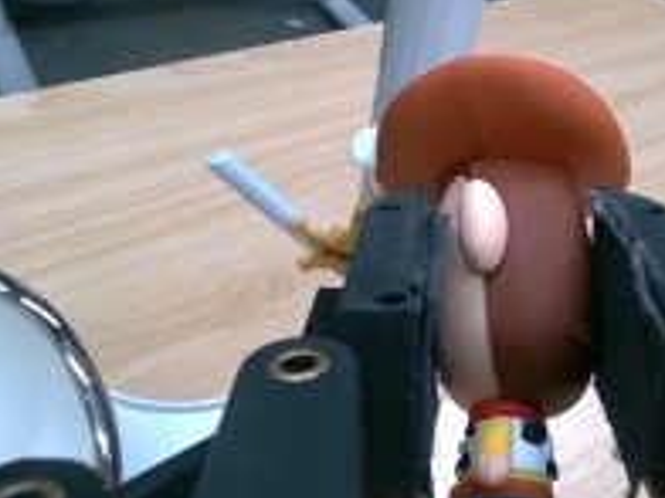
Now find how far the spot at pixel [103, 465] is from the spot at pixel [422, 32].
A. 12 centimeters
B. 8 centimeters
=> A
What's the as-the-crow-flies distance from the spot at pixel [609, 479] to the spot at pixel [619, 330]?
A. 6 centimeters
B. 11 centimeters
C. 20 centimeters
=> C
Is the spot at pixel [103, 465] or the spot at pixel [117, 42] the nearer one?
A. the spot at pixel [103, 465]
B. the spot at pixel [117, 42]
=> A
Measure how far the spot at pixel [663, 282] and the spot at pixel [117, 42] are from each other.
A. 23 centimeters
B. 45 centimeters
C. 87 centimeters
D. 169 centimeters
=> D
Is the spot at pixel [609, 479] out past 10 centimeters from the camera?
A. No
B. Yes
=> B
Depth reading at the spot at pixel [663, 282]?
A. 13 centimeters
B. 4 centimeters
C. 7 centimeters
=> C
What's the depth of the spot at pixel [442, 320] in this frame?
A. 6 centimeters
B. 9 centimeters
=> B
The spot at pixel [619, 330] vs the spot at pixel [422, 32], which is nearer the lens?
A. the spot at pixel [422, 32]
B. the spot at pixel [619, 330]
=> B
